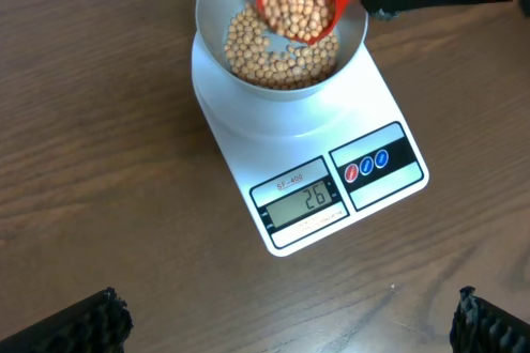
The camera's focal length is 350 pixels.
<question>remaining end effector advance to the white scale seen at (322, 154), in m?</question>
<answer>0.204 metres</answer>
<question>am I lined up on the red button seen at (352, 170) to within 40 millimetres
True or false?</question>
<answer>false</answer>
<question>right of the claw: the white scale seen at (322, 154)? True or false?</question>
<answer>true</answer>
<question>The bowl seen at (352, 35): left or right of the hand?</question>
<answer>right</answer>
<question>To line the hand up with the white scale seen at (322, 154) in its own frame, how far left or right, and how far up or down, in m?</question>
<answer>right 0.025 metres; down 0.027 metres</answer>
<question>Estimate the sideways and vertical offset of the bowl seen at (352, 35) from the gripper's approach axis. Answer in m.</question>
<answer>right 0.045 metres; up 0.064 metres</answer>
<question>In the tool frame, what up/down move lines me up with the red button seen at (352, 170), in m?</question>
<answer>down 0.040 metres</answer>
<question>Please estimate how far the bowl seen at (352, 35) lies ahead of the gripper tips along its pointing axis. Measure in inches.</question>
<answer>8.4 inches</answer>
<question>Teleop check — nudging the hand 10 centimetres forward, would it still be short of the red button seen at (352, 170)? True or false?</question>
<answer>true</answer>
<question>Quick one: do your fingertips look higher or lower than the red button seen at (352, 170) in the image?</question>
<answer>lower</answer>
